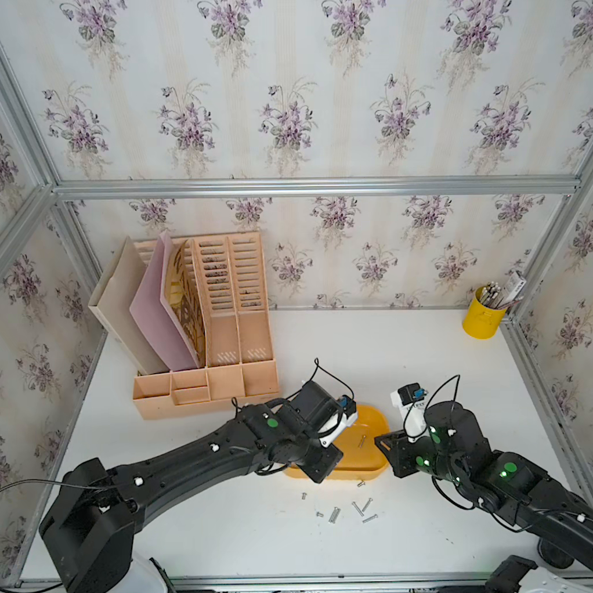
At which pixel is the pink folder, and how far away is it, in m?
(174, 353), 0.974 m
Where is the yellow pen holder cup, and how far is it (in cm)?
(481, 320), 111.5 cm
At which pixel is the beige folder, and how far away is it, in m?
(114, 299), 0.848 m
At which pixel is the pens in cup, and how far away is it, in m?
(503, 297), 1.095 m
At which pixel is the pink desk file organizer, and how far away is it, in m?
(216, 299), 1.164 m
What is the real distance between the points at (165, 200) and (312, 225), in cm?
36.5
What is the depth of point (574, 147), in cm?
92.7
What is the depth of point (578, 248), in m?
1.017
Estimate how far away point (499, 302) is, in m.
1.101
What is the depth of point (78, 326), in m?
1.112
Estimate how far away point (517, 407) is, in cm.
105.4
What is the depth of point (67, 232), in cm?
101.9
